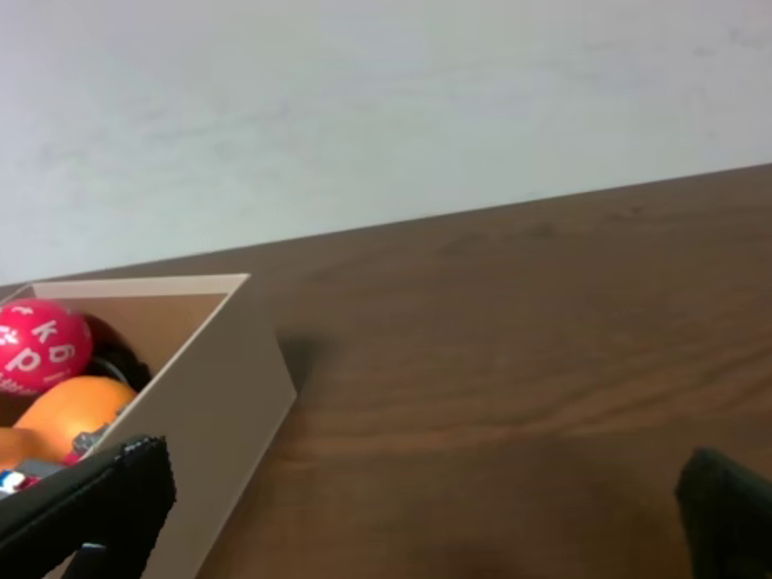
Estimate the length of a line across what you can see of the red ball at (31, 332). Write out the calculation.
Actual size ≈ 6.1 cm
Opposite edges: (31, 299), (31, 394)
Size in the image = 394 - 299 = 95 px
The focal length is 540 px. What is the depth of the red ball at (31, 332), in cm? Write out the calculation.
Depth = focal length * actual size / size in the image = 540 * 6.1 / 95 = 34.7 cm
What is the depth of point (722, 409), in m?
0.312
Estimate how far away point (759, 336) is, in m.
0.360
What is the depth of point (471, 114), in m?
0.561
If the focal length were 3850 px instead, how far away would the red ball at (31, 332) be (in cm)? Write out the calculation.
Depth = focal length * actual size / size in the image = 3850 * 6.1 / 95 = 247.2 cm
